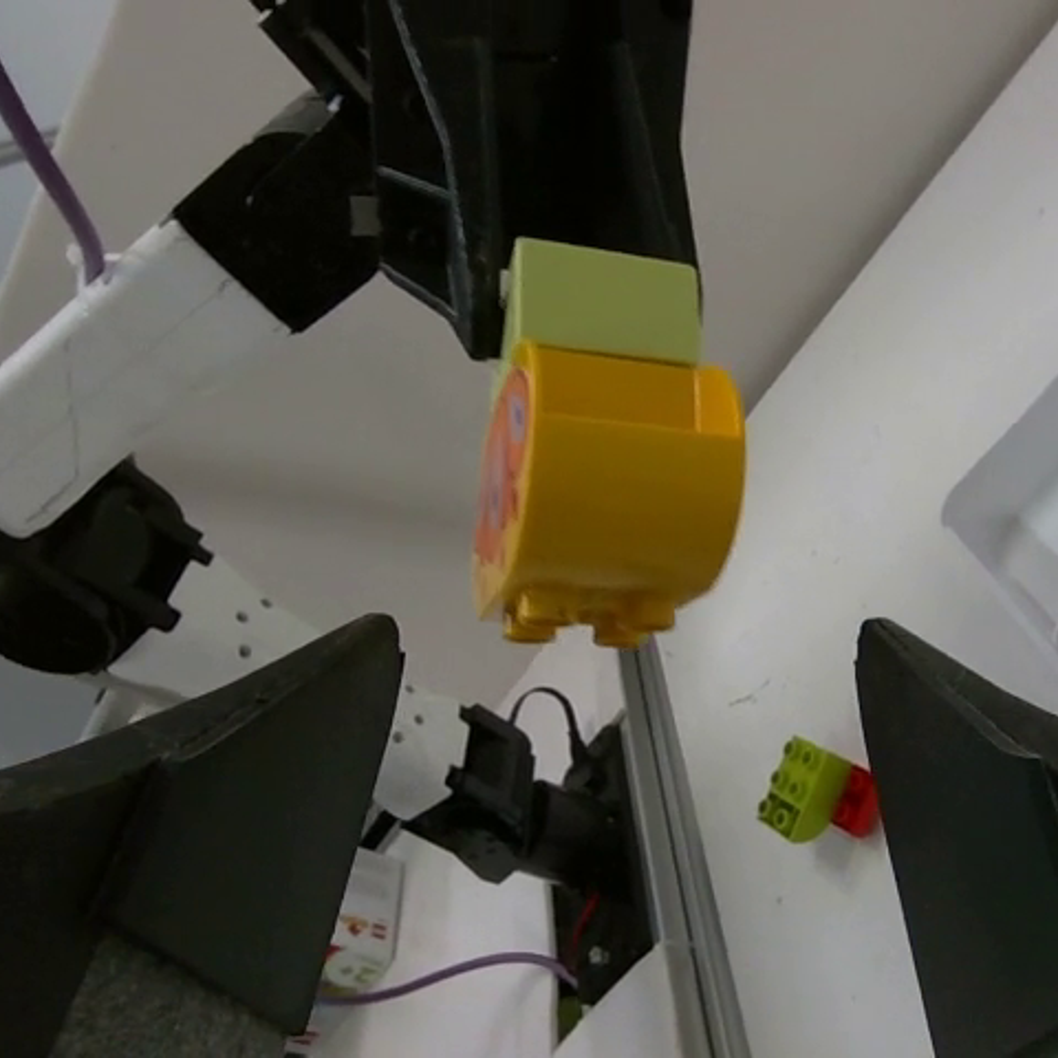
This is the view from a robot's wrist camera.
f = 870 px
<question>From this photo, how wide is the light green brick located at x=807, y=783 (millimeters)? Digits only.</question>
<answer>32</answer>
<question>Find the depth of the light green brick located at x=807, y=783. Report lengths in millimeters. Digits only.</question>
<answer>423</answer>
